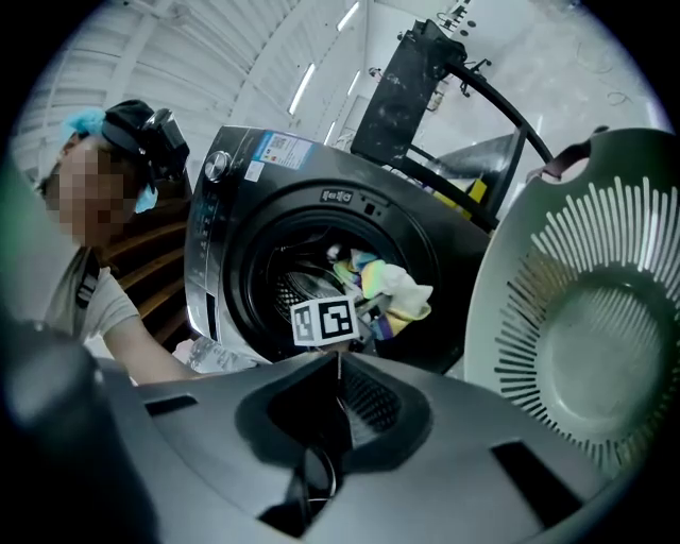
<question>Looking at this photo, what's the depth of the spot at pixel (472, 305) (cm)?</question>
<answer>Seen from the camera, the spot at pixel (472, 305) lies at a depth of 16.0 centimeters.</answer>
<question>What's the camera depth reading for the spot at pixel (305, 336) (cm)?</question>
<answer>Relative to the camera, the spot at pixel (305, 336) sits at a depth of 21.9 centimeters.</answer>
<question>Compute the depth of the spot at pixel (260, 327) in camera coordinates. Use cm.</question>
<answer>The estimated depth of the spot at pixel (260, 327) from the camera is 36.9 centimeters.</answer>
